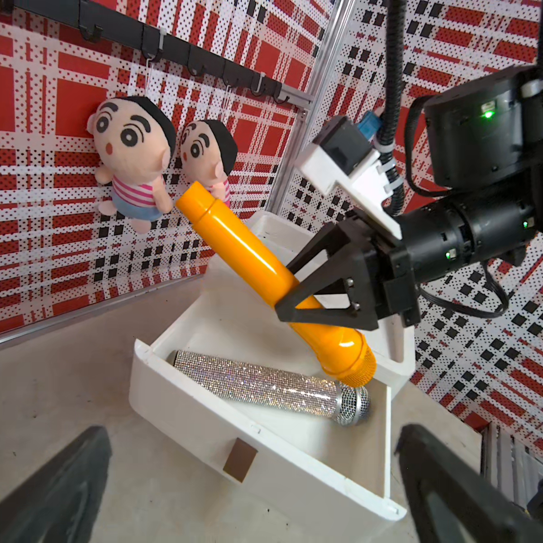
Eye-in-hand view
- distance gripper fingertips→the silver glitter microphone at <264, 383>? (in centimeters) A rough figure will do. Digits only.
= 25
- Which way is the orange microphone at <237, 240> from the gripper, left or right?
= left
- Is the open white drawer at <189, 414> leftward or rightward of the gripper?
= left
- How far forward until the jaws are level with the open white drawer? (in centimeters) A rough figure will do. Digits only.
= 13
- Give the along-axis distance from the fingertip plane to the orange microphone at <237, 240>. (in centimeters) A rough figure will do. Digits only.
= 16
